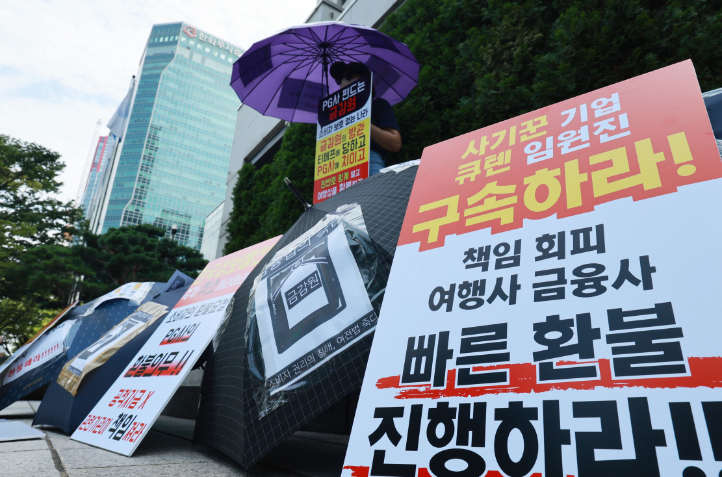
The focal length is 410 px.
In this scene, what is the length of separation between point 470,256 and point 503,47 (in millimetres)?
2976

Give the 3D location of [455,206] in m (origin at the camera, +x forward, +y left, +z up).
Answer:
(1.58, -0.37, 0.12)

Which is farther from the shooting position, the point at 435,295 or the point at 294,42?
the point at 294,42

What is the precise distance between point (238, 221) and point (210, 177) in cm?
7398

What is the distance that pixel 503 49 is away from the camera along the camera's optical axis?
142 inches

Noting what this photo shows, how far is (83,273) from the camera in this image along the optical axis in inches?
580

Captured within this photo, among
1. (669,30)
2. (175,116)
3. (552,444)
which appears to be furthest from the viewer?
(175,116)

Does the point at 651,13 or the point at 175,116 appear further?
the point at 175,116

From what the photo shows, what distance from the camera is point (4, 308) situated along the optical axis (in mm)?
16261

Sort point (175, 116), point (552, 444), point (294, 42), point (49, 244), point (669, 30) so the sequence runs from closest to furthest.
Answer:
point (552, 444), point (669, 30), point (294, 42), point (49, 244), point (175, 116)

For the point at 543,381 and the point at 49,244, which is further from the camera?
the point at 49,244

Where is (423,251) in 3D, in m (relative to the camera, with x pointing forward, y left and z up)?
(1.51, -0.23, -0.05)

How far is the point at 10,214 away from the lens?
15060 millimetres

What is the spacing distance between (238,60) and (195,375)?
3249 millimetres

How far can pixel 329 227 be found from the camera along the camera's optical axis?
6.25 feet

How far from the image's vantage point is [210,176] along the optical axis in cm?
7694

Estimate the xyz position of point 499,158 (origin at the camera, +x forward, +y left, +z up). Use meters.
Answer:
(1.63, -0.55, 0.32)

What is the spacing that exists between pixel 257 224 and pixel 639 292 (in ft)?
24.0

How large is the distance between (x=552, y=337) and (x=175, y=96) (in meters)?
87.0

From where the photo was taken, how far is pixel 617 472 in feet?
2.63

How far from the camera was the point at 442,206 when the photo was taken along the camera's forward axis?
64.0 inches

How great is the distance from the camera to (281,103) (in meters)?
4.81

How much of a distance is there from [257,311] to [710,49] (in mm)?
3213
